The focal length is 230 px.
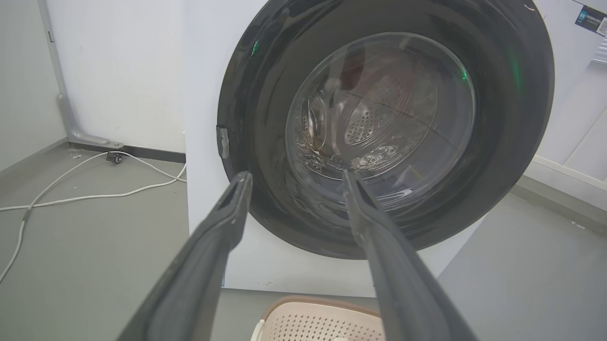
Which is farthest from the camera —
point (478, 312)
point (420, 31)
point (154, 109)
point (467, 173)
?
point (154, 109)

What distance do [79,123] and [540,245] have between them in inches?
83.67

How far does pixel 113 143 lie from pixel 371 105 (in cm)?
113.1

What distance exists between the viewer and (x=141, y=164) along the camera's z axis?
1.036 meters

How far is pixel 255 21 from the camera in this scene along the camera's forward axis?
278mm

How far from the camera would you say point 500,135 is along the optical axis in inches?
13.95

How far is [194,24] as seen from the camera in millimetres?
295

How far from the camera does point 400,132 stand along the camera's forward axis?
0.437m

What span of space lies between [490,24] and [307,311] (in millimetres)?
571

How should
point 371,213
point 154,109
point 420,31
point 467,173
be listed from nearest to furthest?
point 371,213 < point 420,31 < point 467,173 < point 154,109

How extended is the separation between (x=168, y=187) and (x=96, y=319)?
514mm

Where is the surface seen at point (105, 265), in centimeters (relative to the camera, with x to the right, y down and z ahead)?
(-53.6, 27.7, 60.8)

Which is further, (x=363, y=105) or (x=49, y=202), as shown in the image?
(x=49, y=202)

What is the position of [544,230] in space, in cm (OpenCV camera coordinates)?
(122.5, 33.7, 111.0)

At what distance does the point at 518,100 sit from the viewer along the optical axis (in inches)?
12.61

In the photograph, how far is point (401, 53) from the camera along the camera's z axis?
33.8 cm

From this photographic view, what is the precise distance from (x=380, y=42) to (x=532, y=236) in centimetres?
133.2

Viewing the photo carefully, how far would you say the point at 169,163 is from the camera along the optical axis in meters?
1.071

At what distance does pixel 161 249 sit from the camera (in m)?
0.686

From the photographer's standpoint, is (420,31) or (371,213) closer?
(371,213)

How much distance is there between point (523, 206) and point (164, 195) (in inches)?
72.79

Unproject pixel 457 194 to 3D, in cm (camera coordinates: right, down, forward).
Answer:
(28.3, 5.6, 41.6)

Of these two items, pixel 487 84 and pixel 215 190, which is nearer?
pixel 487 84
